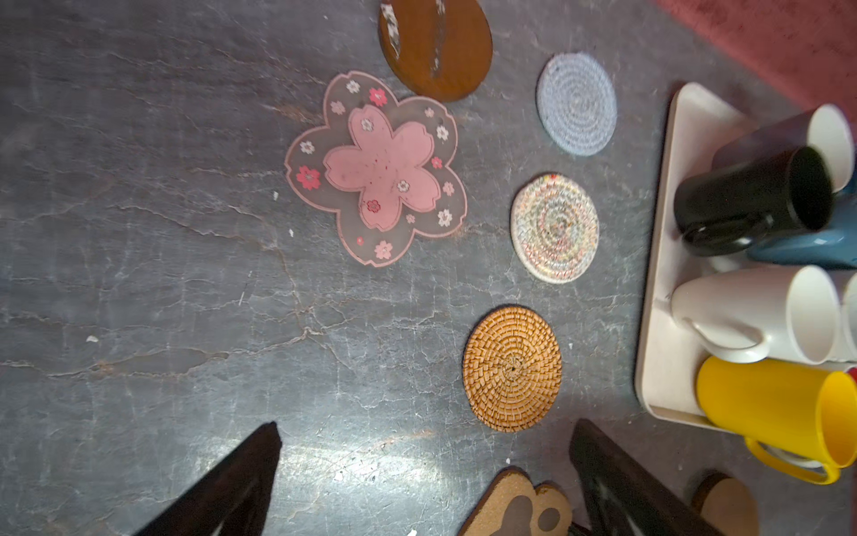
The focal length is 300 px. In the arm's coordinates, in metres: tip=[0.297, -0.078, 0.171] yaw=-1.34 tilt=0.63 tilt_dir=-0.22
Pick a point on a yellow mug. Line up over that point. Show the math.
Yellow mug: at (781, 410)
Where the gripper would land: (362, 352)
Error right in the picture ≈ 0.385 m
Error up in the picture ≈ -0.060 m
Picture right, in the arm's axes = (cos(yaw), sin(yaw)) = (cos(-1.34), sin(-1.34)) = (0.229, -0.973)
Picture up, in the arm's axes = (-sin(yaw), cos(yaw)) = (0.973, 0.229)
Move = error right × picture right + error up × picture up = 0.385 × (0.229, -0.973) + (-0.060) × (0.973, 0.229) = (0.030, -0.388) m
Target = tip + move = (0.297, -0.078) + (0.030, -0.388) = (0.327, -0.466) m
Length of the move = √(0.030² + (-0.388)²) = 0.389 m
Lined up before moving (within 0.02 m)? 0.389 ≥ 0.02, so no
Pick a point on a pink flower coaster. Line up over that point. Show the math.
Pink flower coaster: at (367, 166)
Where the gripper would land: (362, 352)
Error right in the picture ≈ 0.001 m
Error up in the picture ≈ 0.146 m
Picture right, in the arm's axes = (cos(yaw), sin(yaw)) = (cos(-1.34), sin(-1.34)) = (0.229, -0.973)
Picture up, in the arm's axes = (-sin(yaw), cos(yaw)) = (0.973, 0.229)
Move = error right × picture right + error up × picture up = 0.001 × (0.229, -0.973) + 0.146 × (0.973, 0.229) = (0.142, 0.032) m
Target = tip + move = (0.297, -0.078) + (0.142, 0.032) = (0.439, -0.046) m
Length of the move = √(0.142² + 0.032²) = 0.146 m
Lined up before moving (within 0.02 m)? 0.146 ≥ 0.02, so no
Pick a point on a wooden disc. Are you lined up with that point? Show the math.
Wooden disc: at (453, 32)
Where the gripper would land: (362, 352)
Error right in the picture ≈ 0.077 m
Error up in the picture ≈ 0.271 m
Picture right, in the arm's axes = (cos(yaw), sin(yaw)) = (cos(-1.34), sin(-1.34)) = (0.229, -0.973)
Picture up, in the arm's axes = (-sin(yaw), cos(yaw)) = (0.973, 0.229)
Move = error right × picture right + error up × picture up = 0.077 × (0.229, -0.973) + 0.271 × (0.973, 0.229) = (0.281, -0.013) m
Target = tip + move = (0.297, -0.078) + (0.281, -0.013) = (0.578, -0.091) m
Length of the move = √(0.281² + (-0.013)²) = 0.281 m
Lined up (within 0.02 m)? 0.281 ≥ 0.02, so no
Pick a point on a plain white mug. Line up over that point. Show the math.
Plain white mug: at (757, 313)
Where the gripper would land: (362, 352)
Error right in the picture ≈ 0.344 m
Error up in the picture ≈ 0.027 m
Picture right, in the arm's axes = (cos(yaw), sin(yaw)) = (cos(-1.34), sin(-1.34)) = (0.229, -0.973)
Picture up, in the arm's axes = (-sin(yaw), cos(yaw)) = (0.973, 0.229)
Move = error right × picture right + error up × picture up = 0.344 × (0.229, -0.973) + 0.027 × (0.973, 0.229) = (0.105, -0.329) m
Target = tip + move = (0.297, -0.078) + (0.105, -0.329) = (0.402, -0.407) m
Length of the move = √(0.105² + (-0.329)²) = 0.345 m
Lined up before moving (within 0.02 m)? 0.345 ≥ 0.02, so no
